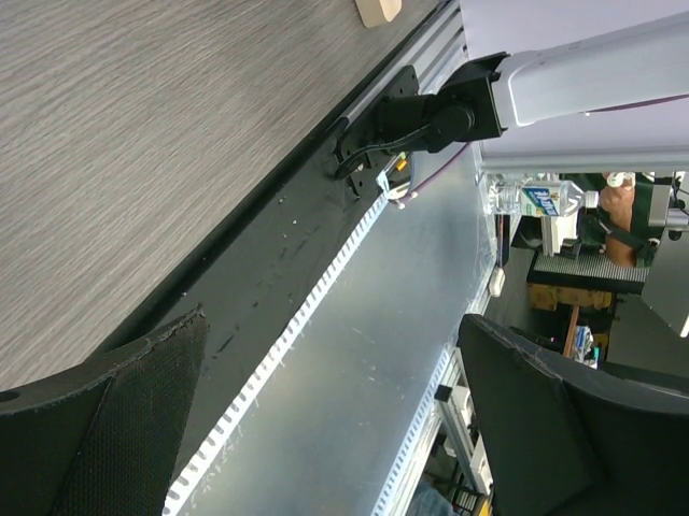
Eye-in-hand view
<question>how far ahead of the gripper tips is the beige power strip along its axis
Tell me briefly.</question>
<answer>It's 0.411 meters.</answer>
<question>So is the beige power strip left of the fingers, or right of them? Tell me briefly.</question>
<answer>right</answer>
